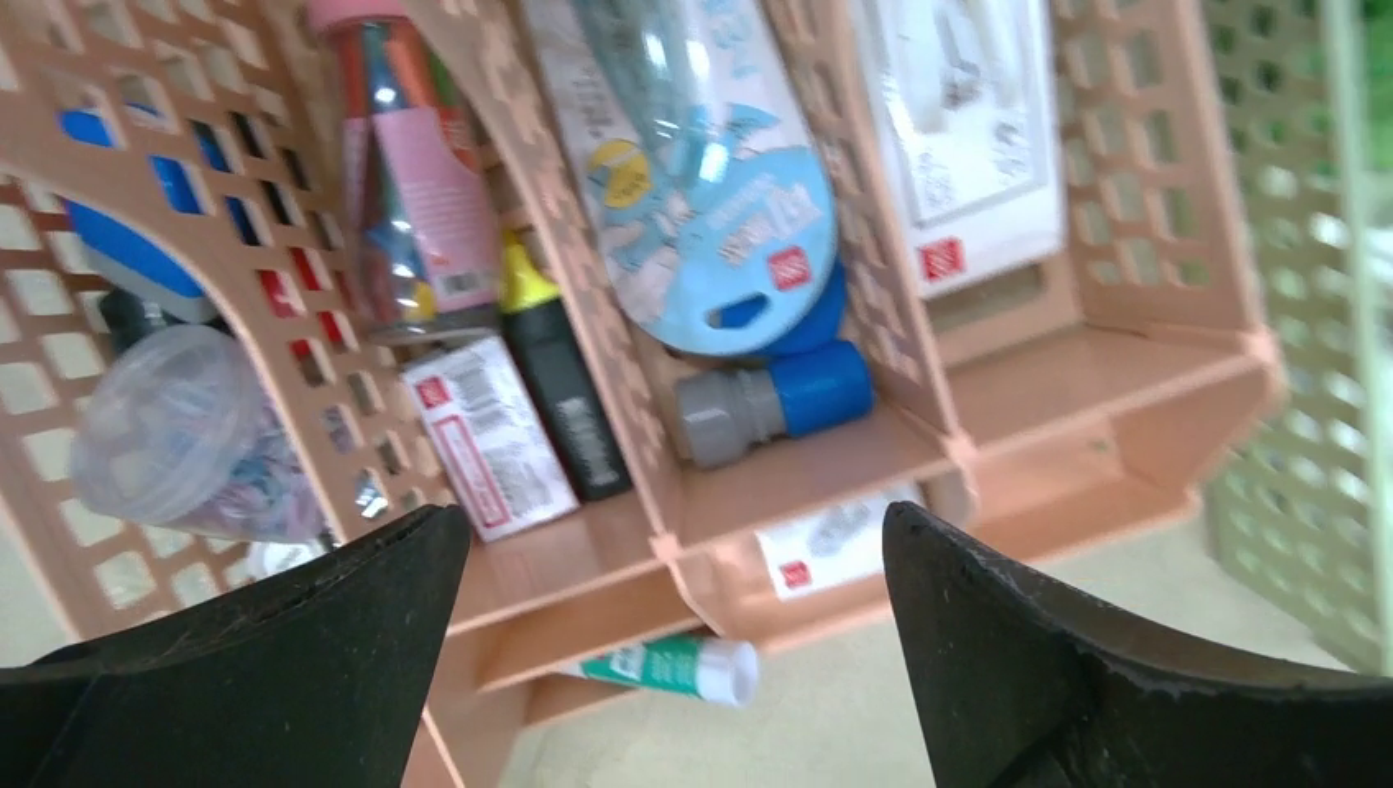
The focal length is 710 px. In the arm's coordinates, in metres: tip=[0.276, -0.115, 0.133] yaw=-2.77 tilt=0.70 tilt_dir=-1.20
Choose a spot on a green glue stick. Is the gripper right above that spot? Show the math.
Green glue stick: pixel (703, 668)
Where the gripper would land: (682, 438)
Offset right in the picture ≈ 0.007 m
Offset up in the picture ≈ -0.070 m
Picture right, in the arm's axes = (cos(yaw), sin(yaw)) = (cos(-2.77), sin(-2.77)) = (-0.932, -0.363)
Picture up, in the arm's axes = (-sin(yaw), cos(yaw)) = (0.363, -0.932)
Move = offset right · picture right + offset up · picture up = 0.007 · (-0.932, -0.363) + (-0.070) · (0.363, -0.932) = (-0.032, 0.063) m
Target = tip + move = (0.276, -0.115) + (-0.032, 0.063) = (0.244, -0.052) m
Distance to move = √((-0.032)² + 0.063²) = 0.071 m
Lined up (within 0.02 m)? 0.071 ≥ 0.02, so no
